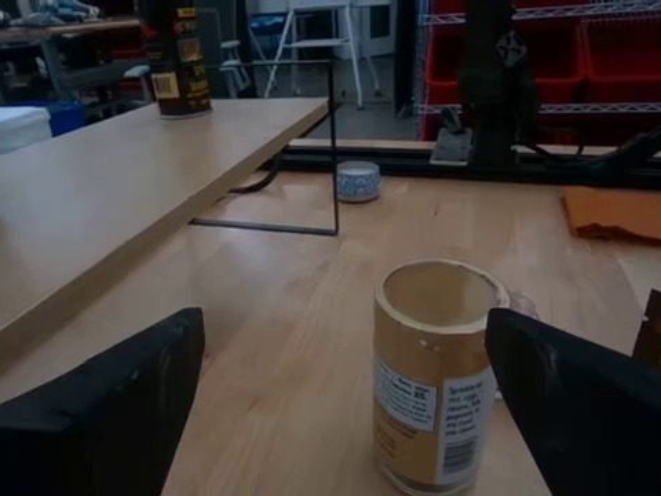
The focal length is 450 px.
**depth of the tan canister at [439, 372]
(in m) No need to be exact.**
about 0.19 m

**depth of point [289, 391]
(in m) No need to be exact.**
about 0.30 m

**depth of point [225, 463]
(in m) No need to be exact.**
about 0.26 m

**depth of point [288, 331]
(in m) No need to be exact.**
about 0.36 m

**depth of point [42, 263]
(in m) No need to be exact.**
about 0.17 m

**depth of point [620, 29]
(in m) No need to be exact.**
about 1.74 m

